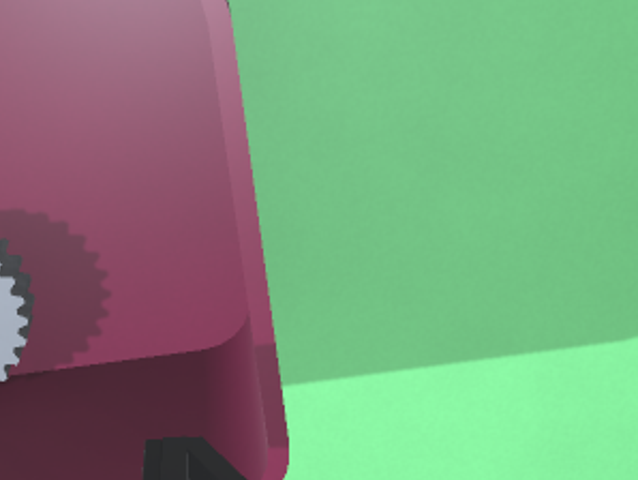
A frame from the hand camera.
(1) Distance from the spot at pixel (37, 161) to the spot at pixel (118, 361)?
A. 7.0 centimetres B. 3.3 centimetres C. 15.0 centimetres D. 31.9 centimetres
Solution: B
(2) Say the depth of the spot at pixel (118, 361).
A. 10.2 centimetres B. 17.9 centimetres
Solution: B
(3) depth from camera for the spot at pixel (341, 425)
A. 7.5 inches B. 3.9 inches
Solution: A
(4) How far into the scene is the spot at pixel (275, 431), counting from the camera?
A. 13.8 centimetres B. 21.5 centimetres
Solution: A
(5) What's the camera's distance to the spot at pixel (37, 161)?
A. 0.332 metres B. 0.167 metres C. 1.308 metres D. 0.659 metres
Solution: B
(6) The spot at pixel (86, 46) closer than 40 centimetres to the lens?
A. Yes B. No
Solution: A
